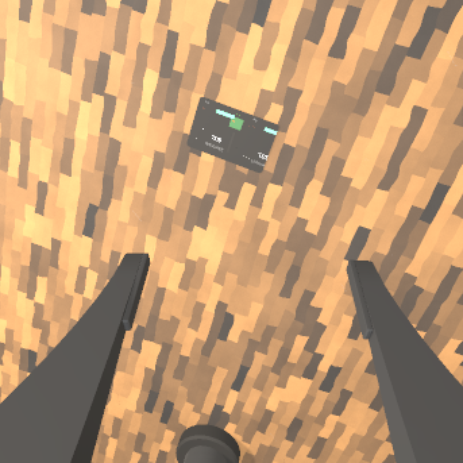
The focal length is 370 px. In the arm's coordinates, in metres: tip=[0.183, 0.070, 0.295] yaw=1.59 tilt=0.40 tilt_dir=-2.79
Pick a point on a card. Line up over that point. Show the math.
Card: at (231, 134)
Where the gripper would land: (283, 141)
Offset right in the picture ~ -0.054 m
Offset up in the picture ~ 0.006 m
Picture right, in the arm's axes = (cos(yaw), sin(yaw)) = (cos(1.59), sin(1.59)) = (-0.019, 1.000)
Picture up, in the arm's axes = (-sin(yaw), cos(yaw)) = (-1.000, -0.019)
Move = offset right * picture right + offset up * picture up = -0.054 * (-0.019, 1.000) + 0.006 * (-1.000, -0.019) = (-0.005, -0.054) m
New position = tip + move = (0.183, 0.070) + (-0.005, -0.054) = (0.178, 0.016) m
Length of the move = sqrt((-0.005)**2 + (-0.054)**2) = 0.054 m
Lined up before moving (within 0.02 m)? 0.054 >= 0.02, so no
